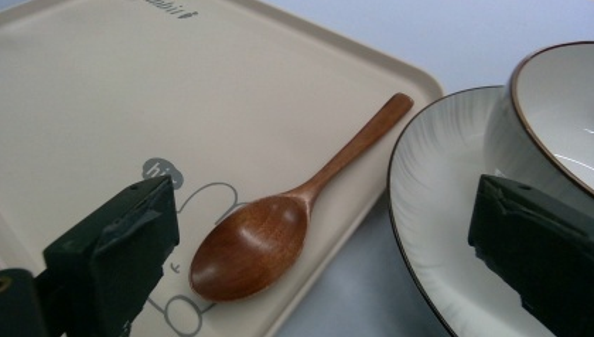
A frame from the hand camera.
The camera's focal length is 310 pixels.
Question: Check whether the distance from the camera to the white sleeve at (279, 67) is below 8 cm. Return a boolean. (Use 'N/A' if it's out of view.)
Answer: N/A

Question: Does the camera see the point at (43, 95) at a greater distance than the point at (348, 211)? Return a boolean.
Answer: True

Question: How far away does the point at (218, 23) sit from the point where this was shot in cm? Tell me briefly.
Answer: It's about 29.2 cm away.

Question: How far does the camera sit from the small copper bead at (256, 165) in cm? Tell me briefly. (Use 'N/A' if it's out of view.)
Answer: N/A

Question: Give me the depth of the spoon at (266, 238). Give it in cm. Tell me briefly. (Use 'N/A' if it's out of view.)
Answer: It's 15.1 cm away.

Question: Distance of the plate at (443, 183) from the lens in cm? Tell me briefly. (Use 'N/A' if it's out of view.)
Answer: Depth: 17.8 cm.

